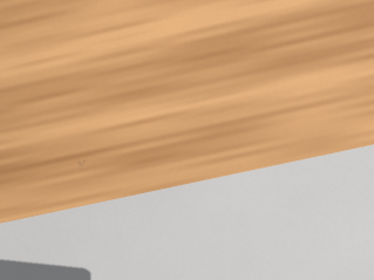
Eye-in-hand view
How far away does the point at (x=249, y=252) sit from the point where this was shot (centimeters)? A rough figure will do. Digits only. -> 13
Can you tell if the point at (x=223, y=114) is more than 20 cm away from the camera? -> No.
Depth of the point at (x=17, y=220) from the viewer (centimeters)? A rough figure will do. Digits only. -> 13
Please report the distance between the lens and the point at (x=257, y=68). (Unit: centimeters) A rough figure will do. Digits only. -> 12
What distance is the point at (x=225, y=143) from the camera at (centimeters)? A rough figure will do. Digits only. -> 12
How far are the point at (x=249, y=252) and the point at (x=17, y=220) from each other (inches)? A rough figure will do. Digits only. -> 2
